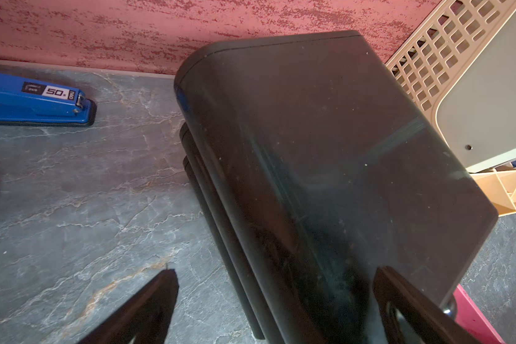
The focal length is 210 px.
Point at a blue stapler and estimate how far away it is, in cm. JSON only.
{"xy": [40, 110], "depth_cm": 23.6}
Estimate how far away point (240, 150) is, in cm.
12.0
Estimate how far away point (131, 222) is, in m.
0.237
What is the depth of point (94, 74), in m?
0.293
